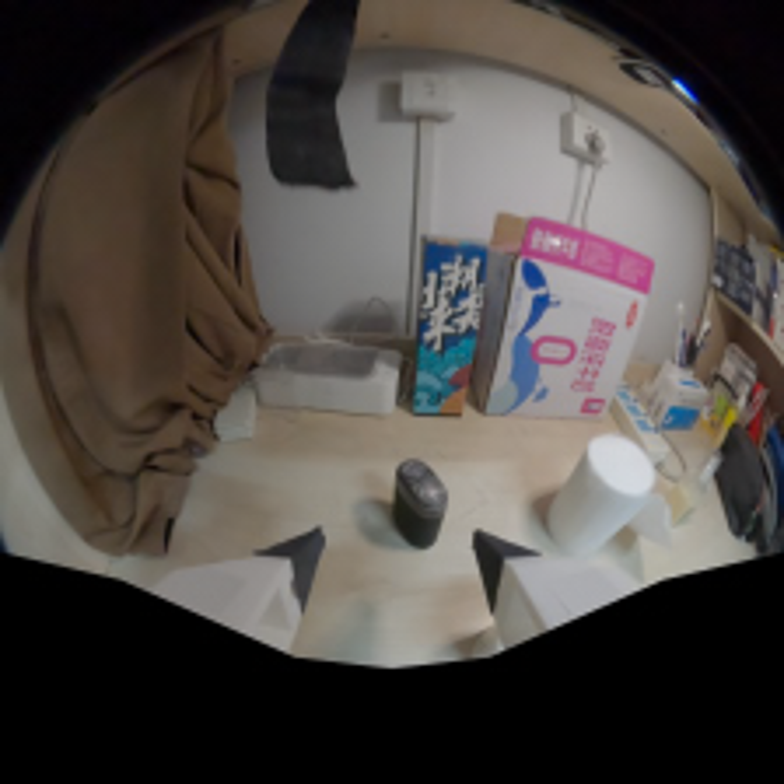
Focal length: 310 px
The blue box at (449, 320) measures 6.6 centimetres across.
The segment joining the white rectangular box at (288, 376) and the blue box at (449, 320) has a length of 21.9 centimetres.
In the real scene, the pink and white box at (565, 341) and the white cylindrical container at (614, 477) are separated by 21.2 centimetres, point to point.
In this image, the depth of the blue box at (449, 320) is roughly 34.0 centimetres.
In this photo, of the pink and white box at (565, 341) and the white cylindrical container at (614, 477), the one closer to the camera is the white cylindrical container.
